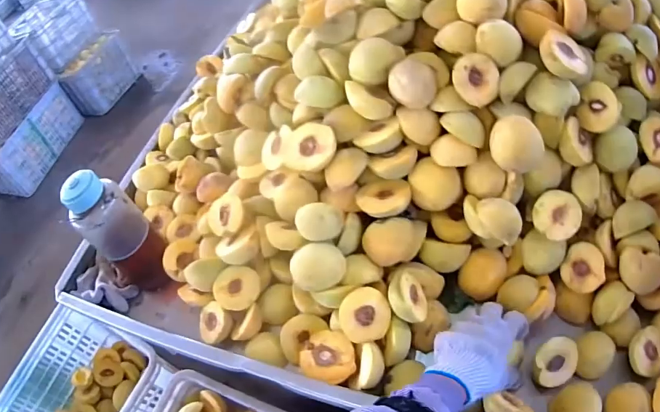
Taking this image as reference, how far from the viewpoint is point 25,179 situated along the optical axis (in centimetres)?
170.3

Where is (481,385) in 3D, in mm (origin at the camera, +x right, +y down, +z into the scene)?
(161, 184, 421)

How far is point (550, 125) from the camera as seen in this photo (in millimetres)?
517

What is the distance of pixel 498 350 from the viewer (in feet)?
1.48

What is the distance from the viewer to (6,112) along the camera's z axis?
1.54m

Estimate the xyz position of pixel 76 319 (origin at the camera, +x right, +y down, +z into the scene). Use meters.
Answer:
(-0.628, 0.292, 0.971)

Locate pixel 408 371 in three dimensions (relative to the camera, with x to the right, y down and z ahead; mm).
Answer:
(101, 203, 522)

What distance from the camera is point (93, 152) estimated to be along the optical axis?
1795 millimetres

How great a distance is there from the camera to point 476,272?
57.7 centimetres

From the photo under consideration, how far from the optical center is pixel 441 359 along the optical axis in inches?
18.43

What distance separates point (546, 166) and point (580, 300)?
18.2cm

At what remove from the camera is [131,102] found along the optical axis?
2046 millimetres

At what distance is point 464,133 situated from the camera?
1.804 ft

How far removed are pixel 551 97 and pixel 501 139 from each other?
95 mm
